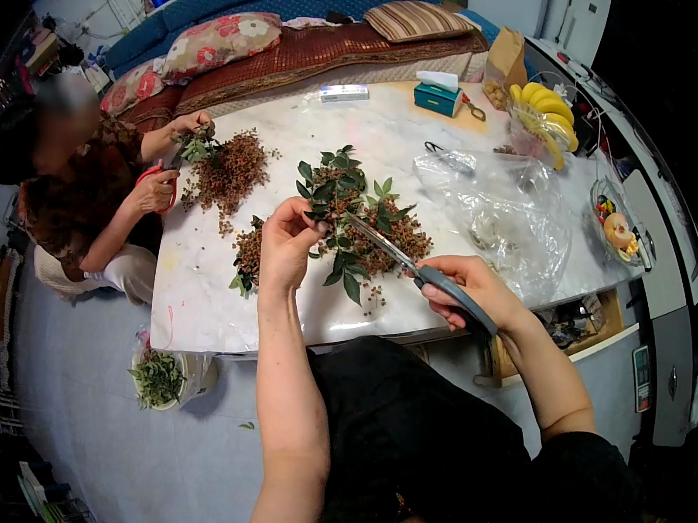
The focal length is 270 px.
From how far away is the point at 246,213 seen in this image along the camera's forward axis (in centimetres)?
55.7

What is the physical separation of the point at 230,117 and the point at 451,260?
0.807 metres

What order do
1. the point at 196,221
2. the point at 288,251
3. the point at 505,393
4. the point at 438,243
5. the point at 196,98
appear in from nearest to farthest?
1. the point at 288,251
2. the point at 438,243
3. the point at 196,221
4. the point at 505,393
5. the point at 196,98

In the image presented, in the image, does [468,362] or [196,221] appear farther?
[468,362]

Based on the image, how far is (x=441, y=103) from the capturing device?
0.598 meters

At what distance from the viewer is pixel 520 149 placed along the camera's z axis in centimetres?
49.7

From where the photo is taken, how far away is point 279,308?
0.316 meters

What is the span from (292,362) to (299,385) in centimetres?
2.9

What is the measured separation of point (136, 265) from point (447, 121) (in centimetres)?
91.0

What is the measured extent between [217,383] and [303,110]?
961mm

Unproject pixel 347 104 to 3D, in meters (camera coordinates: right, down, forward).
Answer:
(-0.002, -0.459, 0.685)

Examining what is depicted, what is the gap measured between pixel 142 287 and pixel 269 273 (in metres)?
0.514

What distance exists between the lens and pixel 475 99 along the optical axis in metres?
0.652

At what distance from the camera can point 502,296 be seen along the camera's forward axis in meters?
0.242

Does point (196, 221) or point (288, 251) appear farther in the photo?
point (196, 221)

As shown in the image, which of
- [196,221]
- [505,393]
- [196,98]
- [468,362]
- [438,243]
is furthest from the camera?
[196,98]

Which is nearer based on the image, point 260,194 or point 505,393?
point 260,194

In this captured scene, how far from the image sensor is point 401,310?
44.3cm

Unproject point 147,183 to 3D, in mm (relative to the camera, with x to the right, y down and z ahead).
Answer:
(-439, -177, 449)

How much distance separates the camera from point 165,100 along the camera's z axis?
94.4 centimetres

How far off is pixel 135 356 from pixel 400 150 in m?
1.004

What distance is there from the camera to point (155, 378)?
0.616 m

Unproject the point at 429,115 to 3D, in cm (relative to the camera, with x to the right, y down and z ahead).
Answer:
(22.4, -40.7, 64.3)
